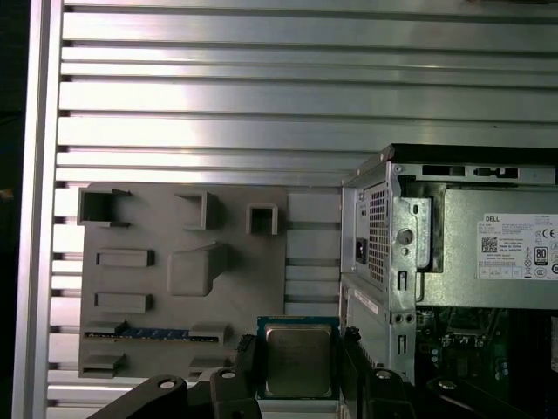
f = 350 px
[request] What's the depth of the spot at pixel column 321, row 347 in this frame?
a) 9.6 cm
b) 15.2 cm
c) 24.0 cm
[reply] b)
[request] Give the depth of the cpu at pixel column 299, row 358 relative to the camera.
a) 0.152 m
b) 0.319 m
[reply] a)
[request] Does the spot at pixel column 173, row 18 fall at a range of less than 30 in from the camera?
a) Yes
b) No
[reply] a)
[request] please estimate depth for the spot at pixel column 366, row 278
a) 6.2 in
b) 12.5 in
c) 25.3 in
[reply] b)
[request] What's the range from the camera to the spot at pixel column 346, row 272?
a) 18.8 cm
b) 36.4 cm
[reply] b)
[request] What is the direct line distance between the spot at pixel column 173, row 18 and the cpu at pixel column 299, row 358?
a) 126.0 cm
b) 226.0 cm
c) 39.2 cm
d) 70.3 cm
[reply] c)
